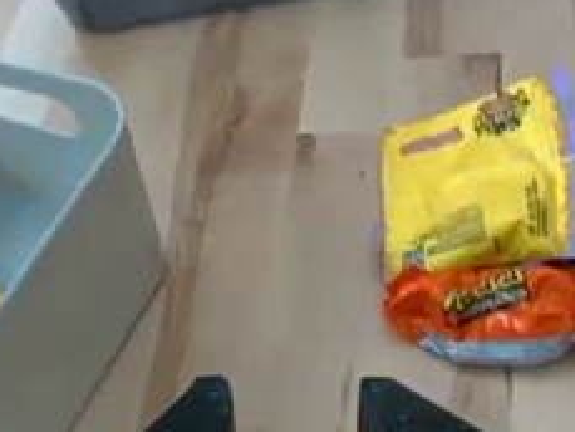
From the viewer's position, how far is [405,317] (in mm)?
290

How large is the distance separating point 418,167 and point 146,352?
0.129 m

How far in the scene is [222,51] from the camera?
41.2 cm

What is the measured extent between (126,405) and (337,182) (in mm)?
127

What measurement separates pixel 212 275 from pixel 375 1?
0.560 feet

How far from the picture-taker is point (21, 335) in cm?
24.6

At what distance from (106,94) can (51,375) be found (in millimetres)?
99

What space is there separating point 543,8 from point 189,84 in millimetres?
168

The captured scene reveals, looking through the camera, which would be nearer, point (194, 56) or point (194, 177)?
point (194, 177)

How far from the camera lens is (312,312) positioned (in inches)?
12.23

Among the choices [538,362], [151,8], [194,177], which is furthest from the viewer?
[151,8]

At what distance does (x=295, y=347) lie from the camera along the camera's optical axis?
303 millimetres

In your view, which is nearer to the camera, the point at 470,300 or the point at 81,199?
the point at 81,199

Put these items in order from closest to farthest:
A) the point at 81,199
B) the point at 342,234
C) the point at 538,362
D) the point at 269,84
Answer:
the point at 81,199 < the point at 538,362 < the point at 342,234 < the point at 269,84

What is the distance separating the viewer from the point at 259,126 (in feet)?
1.231

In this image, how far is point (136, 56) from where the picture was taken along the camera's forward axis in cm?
42.1

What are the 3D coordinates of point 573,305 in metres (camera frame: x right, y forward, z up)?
(0.092, 0.271, -0.029)

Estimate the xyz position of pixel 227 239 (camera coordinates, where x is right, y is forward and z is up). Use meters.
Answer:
(-0.026, 0.338, -0.010)

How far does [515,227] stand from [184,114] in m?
0.172

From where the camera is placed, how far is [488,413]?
275 mm

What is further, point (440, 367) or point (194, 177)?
point (194, 177)

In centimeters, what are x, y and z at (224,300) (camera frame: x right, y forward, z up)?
(-2.5, 32.1, -3.4)

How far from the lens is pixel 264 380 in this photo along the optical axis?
296mm
